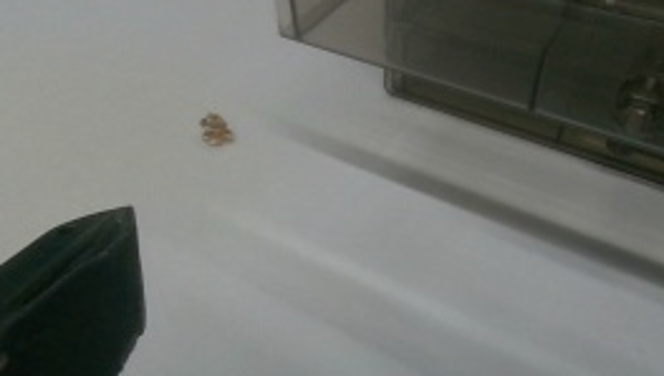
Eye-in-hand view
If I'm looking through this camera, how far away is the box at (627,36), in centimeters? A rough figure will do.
roughly 11 centimeters
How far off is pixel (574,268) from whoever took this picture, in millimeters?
roughly 185 millimeters
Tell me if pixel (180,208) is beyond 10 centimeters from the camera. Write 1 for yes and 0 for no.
1
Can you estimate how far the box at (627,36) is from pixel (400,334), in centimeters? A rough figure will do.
roughly 10 centimeters
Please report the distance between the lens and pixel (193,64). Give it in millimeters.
roughly 292 millimeters
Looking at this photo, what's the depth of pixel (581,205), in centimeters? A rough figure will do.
roughly 21 centimeters
